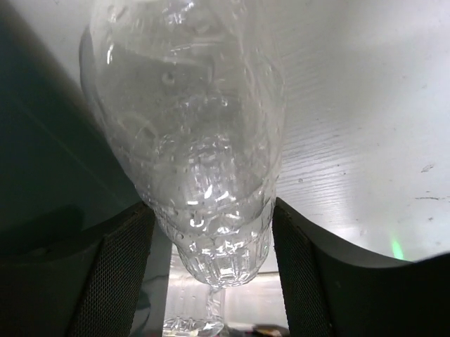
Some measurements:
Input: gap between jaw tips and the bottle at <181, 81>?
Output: approx 7.3 centimetres
